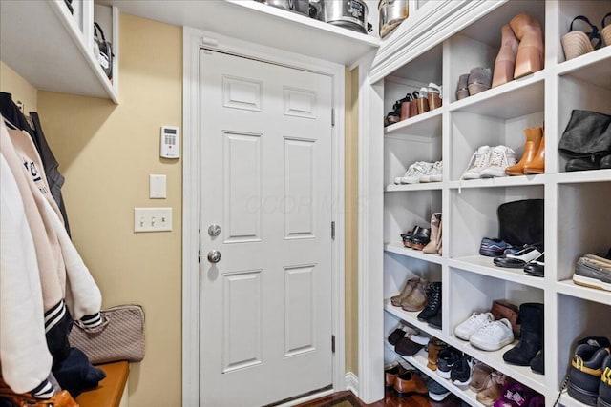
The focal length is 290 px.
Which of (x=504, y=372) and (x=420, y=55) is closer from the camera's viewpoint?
(x=504, y=372)

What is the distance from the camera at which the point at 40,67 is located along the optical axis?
107cm

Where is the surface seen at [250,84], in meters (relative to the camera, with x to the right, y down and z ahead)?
(-0.31, -0.67, 1.64)

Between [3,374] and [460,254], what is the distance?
1552 mm

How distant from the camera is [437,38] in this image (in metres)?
1.35

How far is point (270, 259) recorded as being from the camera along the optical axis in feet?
5.54

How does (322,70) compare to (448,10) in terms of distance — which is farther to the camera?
(322,70)

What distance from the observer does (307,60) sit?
177cm

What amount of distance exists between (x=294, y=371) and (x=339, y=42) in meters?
1.90

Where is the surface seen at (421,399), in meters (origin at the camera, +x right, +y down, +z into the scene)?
(0.67, 1.14, 1.71)

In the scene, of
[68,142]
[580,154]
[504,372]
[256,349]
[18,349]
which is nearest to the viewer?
[18,349]

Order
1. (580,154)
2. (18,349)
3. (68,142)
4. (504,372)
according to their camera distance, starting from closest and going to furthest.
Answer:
(18,349) < (580,154) < (504,372) < (68,142)

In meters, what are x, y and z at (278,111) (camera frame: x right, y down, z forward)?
(-0.16, -0.54, 1.70)

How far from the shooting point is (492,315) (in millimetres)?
1376

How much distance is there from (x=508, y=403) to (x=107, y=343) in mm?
1725

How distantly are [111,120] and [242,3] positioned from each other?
0.81 meters

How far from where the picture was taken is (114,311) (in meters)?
1.35

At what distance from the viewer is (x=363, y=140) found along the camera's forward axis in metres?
1.76

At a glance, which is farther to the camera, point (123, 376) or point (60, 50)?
point (123, 376)

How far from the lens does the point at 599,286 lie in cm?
88

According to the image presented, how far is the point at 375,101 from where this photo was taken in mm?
1774

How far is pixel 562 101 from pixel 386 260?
3.94ft

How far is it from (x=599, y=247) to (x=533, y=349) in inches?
17.8
